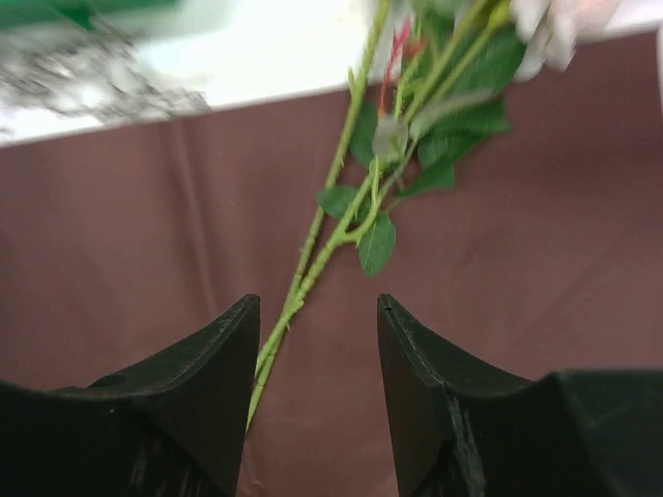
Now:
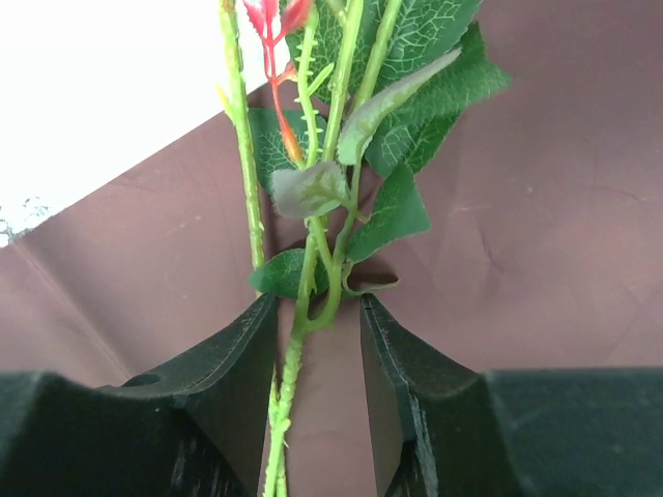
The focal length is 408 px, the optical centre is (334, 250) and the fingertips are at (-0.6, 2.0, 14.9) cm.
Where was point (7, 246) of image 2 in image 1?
[166, 123]
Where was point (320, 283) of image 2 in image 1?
[360, 215]
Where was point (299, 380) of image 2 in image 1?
[320, 279]
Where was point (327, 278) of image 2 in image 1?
[368, 211]
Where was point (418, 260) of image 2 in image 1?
[427, 225]
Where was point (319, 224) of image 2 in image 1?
[380, 167]
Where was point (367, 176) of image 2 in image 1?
[412, 165]
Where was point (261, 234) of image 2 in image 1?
[339, 167]
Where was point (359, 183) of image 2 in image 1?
[411, 160]
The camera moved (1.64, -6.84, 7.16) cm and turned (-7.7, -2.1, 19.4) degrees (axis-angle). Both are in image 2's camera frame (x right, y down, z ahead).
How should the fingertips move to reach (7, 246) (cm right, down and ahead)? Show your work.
In image 1: (166, 123)
Lens distortion: small
Corrected for the turn = (166, 123) rotated by (7.7, 2.1, -19.4) degrees = (134, 127)
Shift in x = 134 − 7 = 127 px
Pixels from centre = 134 − 334 = -200 px
Depth = (focal length × move right − pixels from centre × move ahead) ÷ shift = (408 × 1.64 − (-200) × 7.16) ÷ 127 = (669.12 − (-1432)) ÷ 127 = 2101.12 ÷ 127 = 16.5 cm
Right of the camera ≈ -13.4 cm
Down from the camera ≈ -0.2 cm
Offset = (right, down, depth) − fingertips = (-13.4, -0.2, 16.5) − (-0.6, 2.0, 14.9) = (-12.8, -2.2, 1.6) cm
Between the fingers? no
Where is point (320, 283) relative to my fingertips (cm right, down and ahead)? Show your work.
In image 1: (360, 215)
Lens distortion: small
Corrected for the turn = (360, 215) rotated by (7.7, 2.1, -19.4) degrees = (353, 150)
Shift in y = 150 − 283 = -133 px
Pixels from centre = 150 − 250 = -100 px
Depth = (focal length × move down − pixels from centre × move ahead) ÷ shift = (408 × (-6.84) − (-100) × 7.16) ÷ (-133) = (-2790.72 − (-716)) ÷ (-133) = -2074.72 ÷ (-133) = 15.6 cm
Right of the camera = (x − centre x) × depth ÷ focal length = (320 − 334) × 15.6 ÷ 408 = -0.5 cm
Down from the camera = (y − centre y) × depth ÷ focal length = (283 − 250) × 15.6 ÷ 408 = 1.3 cm
Offset = (right, down, depth) − fingertips = (-0.5, 1.3, 15.6) − (-0.6, 2.0, 14.9) = (0.1, -0.7, 0.7) cm
Between the fingers? maybe
